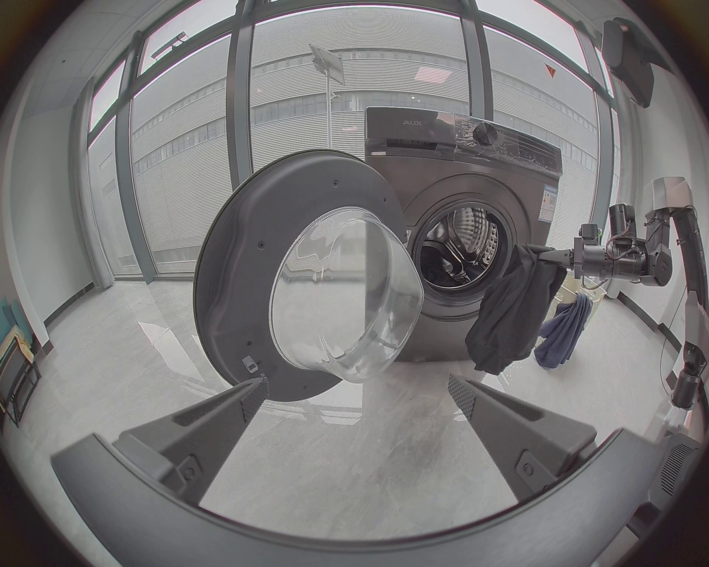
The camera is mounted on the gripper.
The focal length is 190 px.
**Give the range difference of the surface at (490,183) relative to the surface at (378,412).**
Approx. -16.1 centimeters.

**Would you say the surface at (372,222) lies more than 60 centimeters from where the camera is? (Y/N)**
N.

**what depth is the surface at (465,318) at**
Approx. 59.8 centimeters.

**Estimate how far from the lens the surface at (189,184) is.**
Approx. 104.3 centimeters.

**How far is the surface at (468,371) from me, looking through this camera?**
Approx. 66.9 centimeters.

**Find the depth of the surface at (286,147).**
Approx. 104.3 centimeters.

